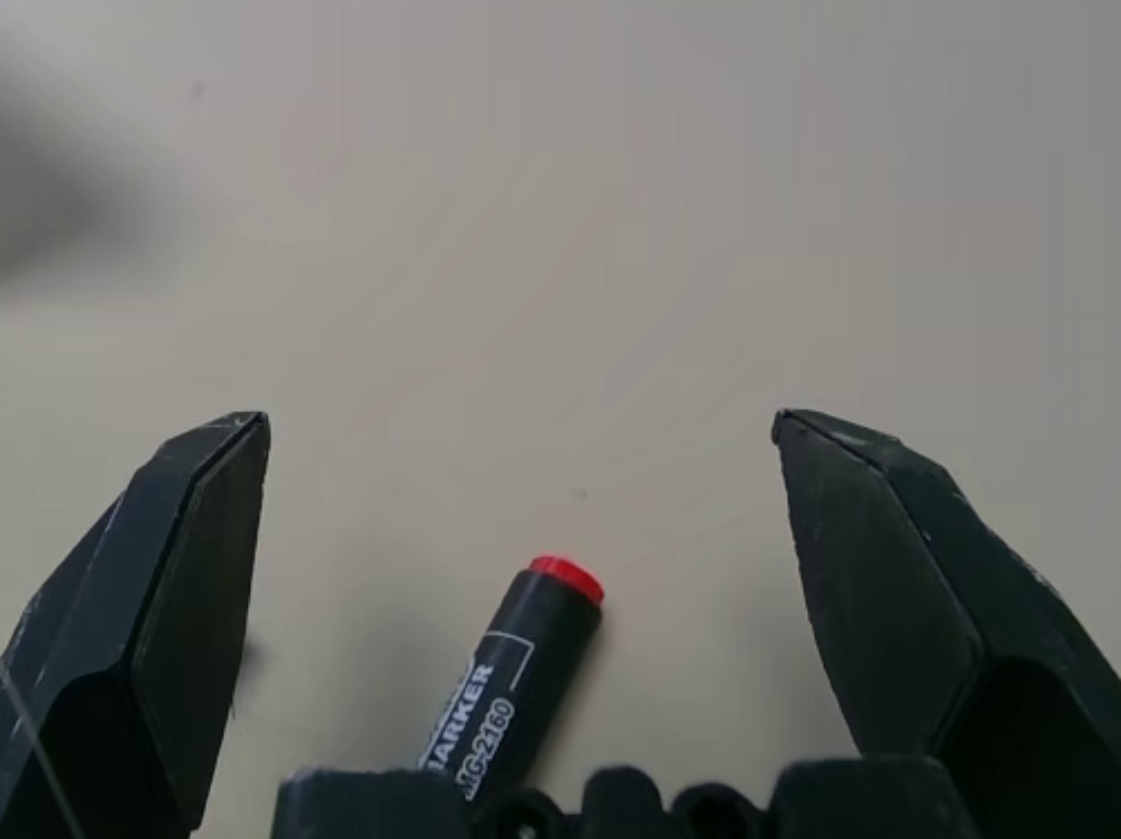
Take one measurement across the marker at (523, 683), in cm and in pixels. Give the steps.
Actual size ≈ 1.8 cm
Edge pixels: (472, 658), (560, 702)
Size in the image = √((560 − 472)² + (702 − 658)²) = 98 px
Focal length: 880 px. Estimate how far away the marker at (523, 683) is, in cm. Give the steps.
Depth = focal length × actual size / size in the image = 880 × 1.8 / 98 = 16.2 cm
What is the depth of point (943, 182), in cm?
26.3
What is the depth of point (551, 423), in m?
0.202
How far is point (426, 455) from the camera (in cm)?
19.5
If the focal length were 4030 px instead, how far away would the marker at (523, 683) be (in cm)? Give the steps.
Depth = focal length × actual size / size in the image = 4030 × 1.8 / 98 = 74.0 cm
